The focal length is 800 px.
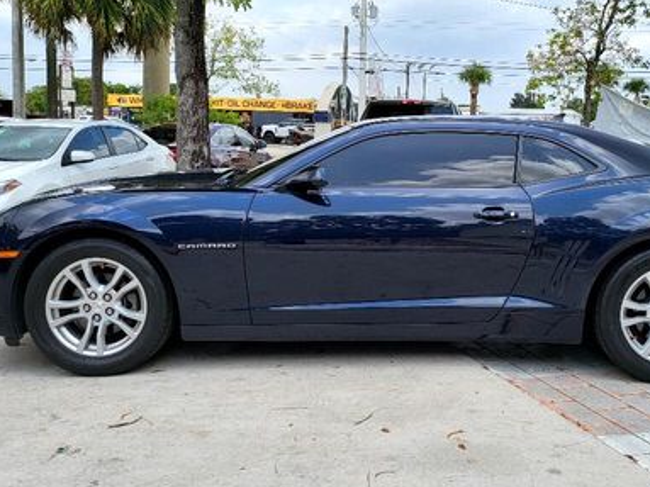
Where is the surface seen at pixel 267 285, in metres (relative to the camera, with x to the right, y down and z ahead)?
(-0.31, 0.23, 4.40)

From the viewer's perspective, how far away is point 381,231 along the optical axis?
4314mm

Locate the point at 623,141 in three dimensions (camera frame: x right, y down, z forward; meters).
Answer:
(1.77, -0.60, 4.56)

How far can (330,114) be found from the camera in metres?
37.4

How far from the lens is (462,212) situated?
4304 millimetres

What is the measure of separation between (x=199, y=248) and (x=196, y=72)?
259 inches

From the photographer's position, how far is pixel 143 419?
388 centimetres

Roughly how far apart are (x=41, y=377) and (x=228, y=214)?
1.35 meters

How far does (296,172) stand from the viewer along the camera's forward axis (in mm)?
4502

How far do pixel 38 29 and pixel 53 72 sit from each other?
112 inches

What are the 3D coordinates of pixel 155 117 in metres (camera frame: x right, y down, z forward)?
(-5.29, -3.96, 25.54)

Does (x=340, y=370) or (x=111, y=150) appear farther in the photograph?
(x=111, y=150)

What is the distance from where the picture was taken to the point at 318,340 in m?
4.48

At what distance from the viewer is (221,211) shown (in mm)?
4435

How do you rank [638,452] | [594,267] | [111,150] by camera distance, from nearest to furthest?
1. [638,452]
2. [594,267]
3. [111,150]

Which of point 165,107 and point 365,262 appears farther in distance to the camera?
point 165,107

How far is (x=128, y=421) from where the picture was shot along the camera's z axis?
12.7ft

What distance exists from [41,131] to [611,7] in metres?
14.3

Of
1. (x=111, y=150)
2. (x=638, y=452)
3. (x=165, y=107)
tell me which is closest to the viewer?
(x=638, y=452)

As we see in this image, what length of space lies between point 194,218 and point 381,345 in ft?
4.69

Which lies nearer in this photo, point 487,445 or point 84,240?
point 487,445

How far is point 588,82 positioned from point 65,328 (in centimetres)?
1767

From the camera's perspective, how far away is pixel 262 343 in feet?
16.7
